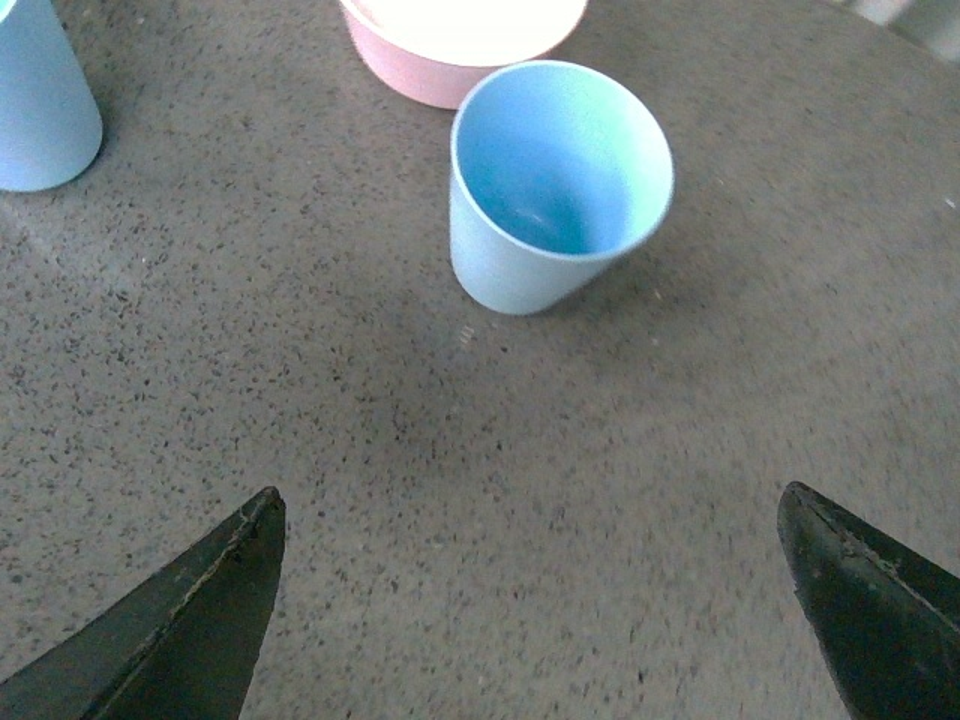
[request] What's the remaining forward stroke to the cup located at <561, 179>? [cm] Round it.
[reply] Around 18 centimetres forward.
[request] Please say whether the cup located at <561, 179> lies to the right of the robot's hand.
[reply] yes
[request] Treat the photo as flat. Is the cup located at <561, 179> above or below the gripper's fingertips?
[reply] In the photo, the cup located at <561, 179> is above the gripper's fingertips.
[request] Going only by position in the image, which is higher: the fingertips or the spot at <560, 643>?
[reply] The fingertips are higher in the image.
